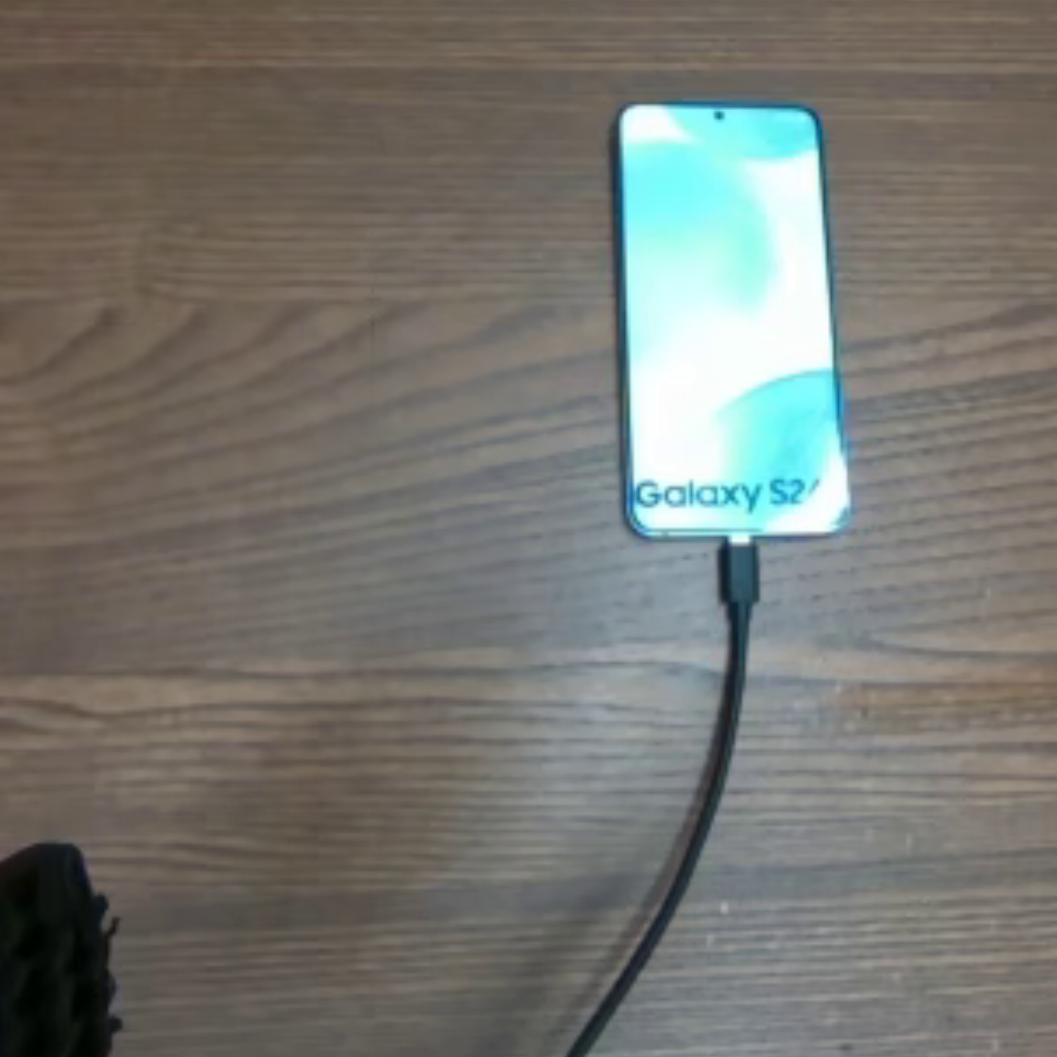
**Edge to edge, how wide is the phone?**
about 75 mm

